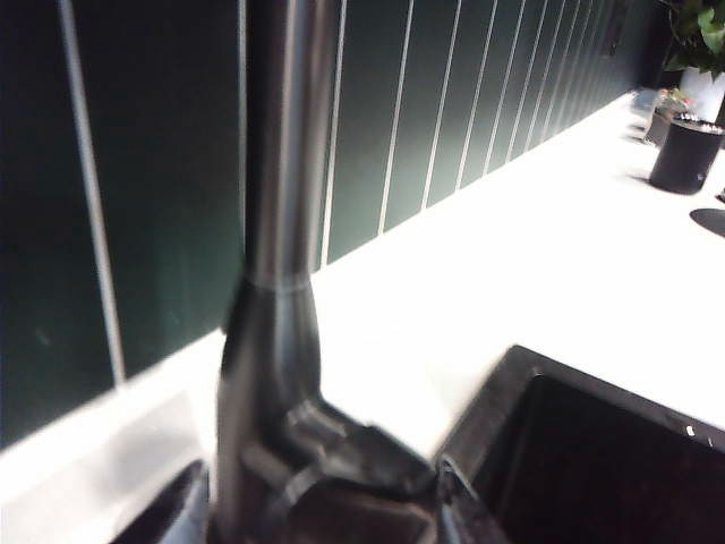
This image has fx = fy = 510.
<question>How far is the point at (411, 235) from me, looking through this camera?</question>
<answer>~441 mm</answer>
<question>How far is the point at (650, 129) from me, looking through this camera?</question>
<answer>~1030 mm</answer>
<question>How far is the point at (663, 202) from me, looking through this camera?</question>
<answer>~780 mm</answer>
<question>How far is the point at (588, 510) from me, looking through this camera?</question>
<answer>~387 mm</answer>
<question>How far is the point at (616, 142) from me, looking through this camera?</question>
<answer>~1070 mm</answer>
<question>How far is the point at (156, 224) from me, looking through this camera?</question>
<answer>~220 mm</answer>
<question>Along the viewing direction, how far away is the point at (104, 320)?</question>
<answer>~215 mm</answer>
